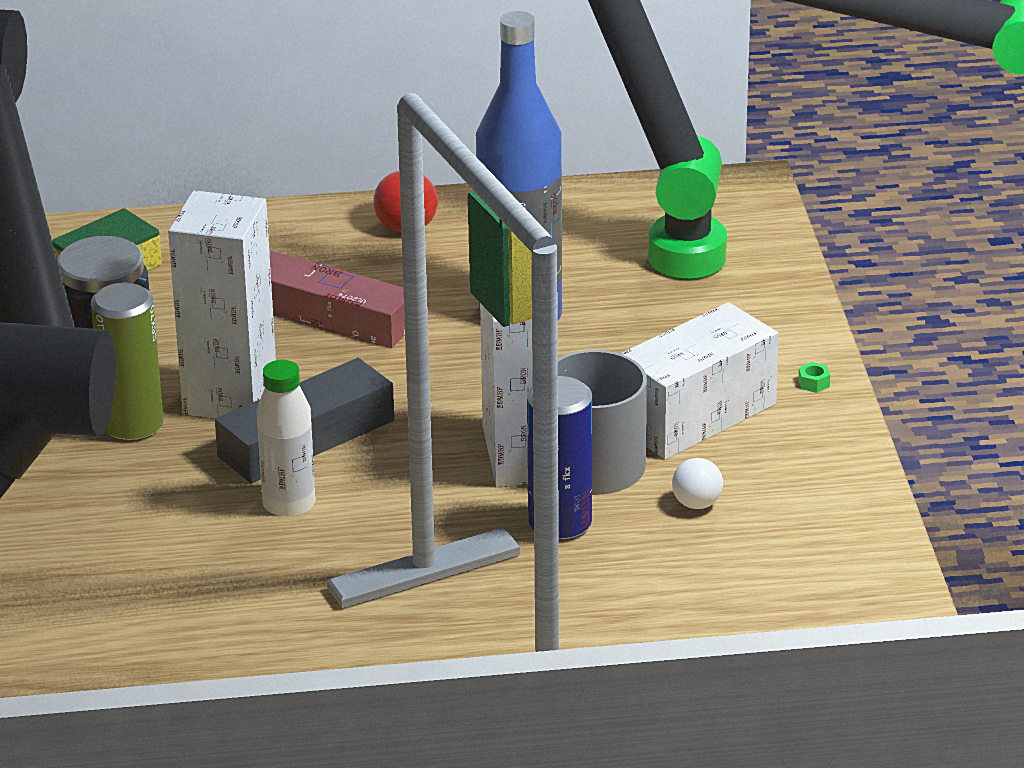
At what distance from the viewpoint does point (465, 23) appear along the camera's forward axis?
138.21 inches

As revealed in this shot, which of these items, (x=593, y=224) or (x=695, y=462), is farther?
(x=593, y=224)

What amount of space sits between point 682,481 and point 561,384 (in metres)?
0.143

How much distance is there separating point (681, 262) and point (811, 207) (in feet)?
4.560

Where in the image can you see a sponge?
(498, 266)

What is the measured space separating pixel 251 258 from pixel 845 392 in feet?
1.766

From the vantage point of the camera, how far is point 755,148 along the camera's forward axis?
463.9 cm

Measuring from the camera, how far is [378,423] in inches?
116.71

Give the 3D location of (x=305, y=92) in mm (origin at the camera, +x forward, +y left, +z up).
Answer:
(3533, 214, 302)

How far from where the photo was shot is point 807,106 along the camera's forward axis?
473.3 cm

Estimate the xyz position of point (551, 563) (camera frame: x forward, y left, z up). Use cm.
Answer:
(252.0, -2.9, -13.3)

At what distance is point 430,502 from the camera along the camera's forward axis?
274.6 centimetres

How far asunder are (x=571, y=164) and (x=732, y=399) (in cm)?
73.0

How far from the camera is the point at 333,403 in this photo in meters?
2.928

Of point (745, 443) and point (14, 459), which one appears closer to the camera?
point (14, 459)

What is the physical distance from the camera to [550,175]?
3008 mm

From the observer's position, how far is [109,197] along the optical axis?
11.725 feet

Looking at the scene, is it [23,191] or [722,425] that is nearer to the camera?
[23,191]
